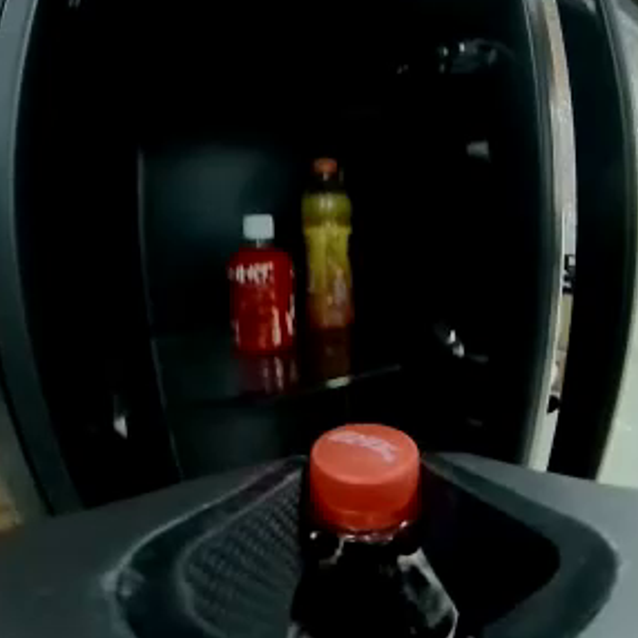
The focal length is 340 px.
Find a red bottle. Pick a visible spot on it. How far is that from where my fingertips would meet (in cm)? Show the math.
Where the fingertips would meet: at (374, 436), depth ≈ 11.0 cm
Red bottle: at (259, 273), depth ≈ 31.9 cm
Ahead = object depth - fingertip depth = 31.9 - 11.0 = 20.9 cm
Right of the fingertips ≈ -9.6 cm
Down from the fingertips ≈ -6.1 cm
Distance = √(ahead² + right² + down²) = √(20.9² + (-9.6)² + (-6.1)²) = 23.8 cm
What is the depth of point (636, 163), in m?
0.189
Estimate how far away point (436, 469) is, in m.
0.082
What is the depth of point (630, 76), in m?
0.182
